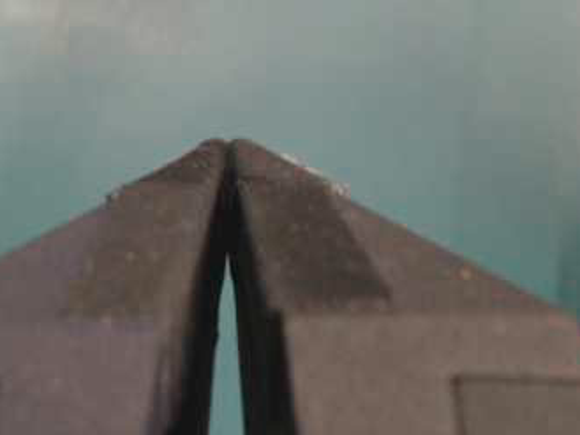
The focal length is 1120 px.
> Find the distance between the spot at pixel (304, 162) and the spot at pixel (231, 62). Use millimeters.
about 34 mm
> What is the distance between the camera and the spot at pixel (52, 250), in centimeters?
about 9.8 cm
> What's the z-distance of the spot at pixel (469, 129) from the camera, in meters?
about 0.291 m
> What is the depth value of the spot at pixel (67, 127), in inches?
about 10.8 in
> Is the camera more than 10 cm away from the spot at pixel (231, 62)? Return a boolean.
true
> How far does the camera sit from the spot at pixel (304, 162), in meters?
about 0.280 m
